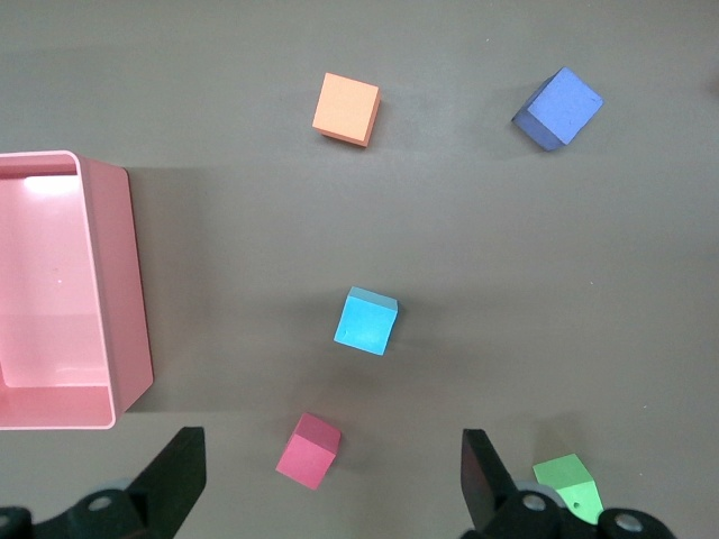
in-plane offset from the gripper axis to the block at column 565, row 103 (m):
right 0.226; up 0.218
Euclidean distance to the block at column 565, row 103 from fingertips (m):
0.448
